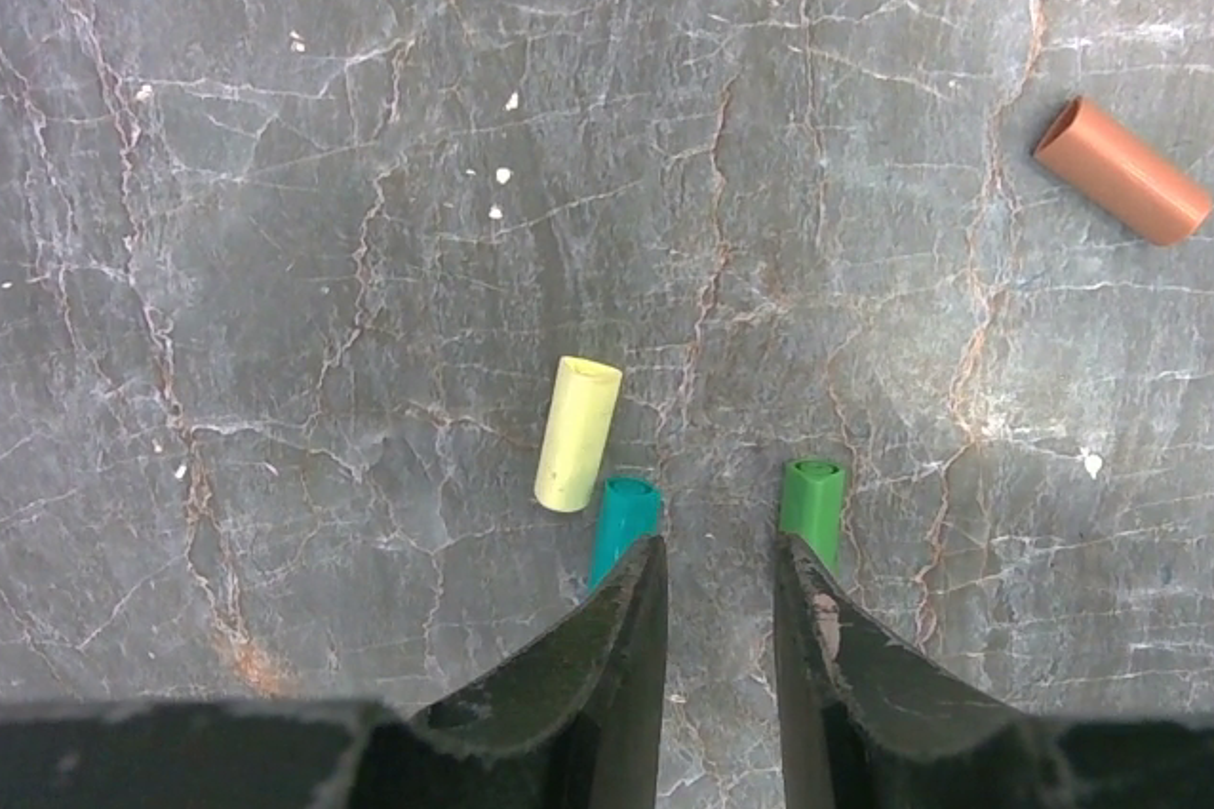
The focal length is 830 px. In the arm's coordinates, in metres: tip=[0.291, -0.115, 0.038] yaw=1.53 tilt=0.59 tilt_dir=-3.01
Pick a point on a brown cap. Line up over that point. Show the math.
Brown cap: pixel (1106, 162)
Spot straight below the gripper: (735, 496)
Offset right in the image ≈ 0.066 m
Offset up in the image ≈ 0.068 m
Image right, in the arm's axes = (cos(yaw), sin(yaw)) = (cos(1.53), sin(1.53)) = (0.041, 0.999)
Image up, in the arm's axes = (-sin(yaw), cos(yaw)) = (-0.999, 0.041)
Move = offset right * image right + offset up * image up = 0.066 * (0.041, 0.999) + 0.068 * (-0.999, 0.041) = (-0.065, 0.069) m
Goal = tip + move = (0.291, -0.115) + (-0.065, 0.069) = (0.226, -0.046) m
Distance to move = sqrt((-0.065)^2 + 0.069^2) = 0.095 m
Lined up before the move (within 0.02 m)? 0.095 >= 0.02, so no
